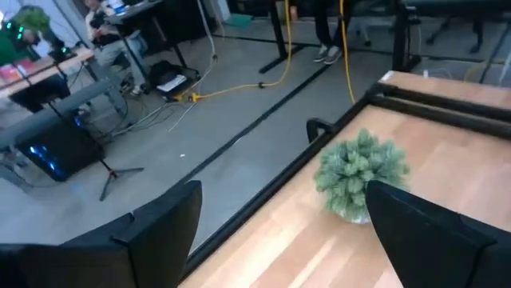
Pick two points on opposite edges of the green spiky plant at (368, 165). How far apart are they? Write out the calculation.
Physical size ≈ 15.2 cm
Endpoints: (326, 205), (393, 142)
Size in pixels = √((393 − 326)² + (205 − 142)²) = 92 px
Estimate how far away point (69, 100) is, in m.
2.503
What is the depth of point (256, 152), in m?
2.103
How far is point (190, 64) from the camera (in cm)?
414.1
